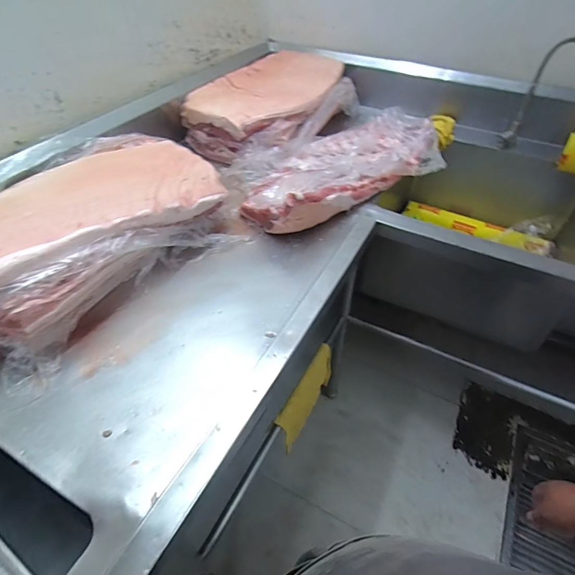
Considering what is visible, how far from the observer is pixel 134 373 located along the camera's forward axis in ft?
2.03

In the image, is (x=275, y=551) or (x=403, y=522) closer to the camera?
(x=275, y=551)

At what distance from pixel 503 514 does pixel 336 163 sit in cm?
126.6

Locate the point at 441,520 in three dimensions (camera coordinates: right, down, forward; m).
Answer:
(0.493, 0.745, 1.225)

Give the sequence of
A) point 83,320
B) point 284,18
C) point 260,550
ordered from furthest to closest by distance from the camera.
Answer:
point 284,18 > point 260,550 > point 83,320

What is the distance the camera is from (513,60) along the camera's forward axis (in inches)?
40.45

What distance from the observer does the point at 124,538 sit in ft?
1.44

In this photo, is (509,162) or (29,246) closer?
(29,246)

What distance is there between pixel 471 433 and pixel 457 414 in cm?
7.9

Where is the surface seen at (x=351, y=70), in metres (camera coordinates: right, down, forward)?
(0.222, -0.752, 1.321)

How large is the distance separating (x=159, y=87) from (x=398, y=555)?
117.3 cm

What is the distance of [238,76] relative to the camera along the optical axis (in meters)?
1.16

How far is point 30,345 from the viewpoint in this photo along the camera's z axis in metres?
0.61

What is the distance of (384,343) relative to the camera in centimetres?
155.0

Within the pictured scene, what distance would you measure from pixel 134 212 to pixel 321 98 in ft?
2.26

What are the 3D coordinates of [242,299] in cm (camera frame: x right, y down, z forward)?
(-8.5, 2.2, 73.2)

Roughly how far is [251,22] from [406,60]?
21.20 inches

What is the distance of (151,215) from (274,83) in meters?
0.67

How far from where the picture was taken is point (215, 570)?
965mm

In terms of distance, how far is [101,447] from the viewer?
530mm

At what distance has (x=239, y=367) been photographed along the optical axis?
613 mm

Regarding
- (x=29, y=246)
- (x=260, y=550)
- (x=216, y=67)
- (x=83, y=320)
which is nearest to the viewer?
(x=29, y=246)

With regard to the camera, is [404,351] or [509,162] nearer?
[509,162]
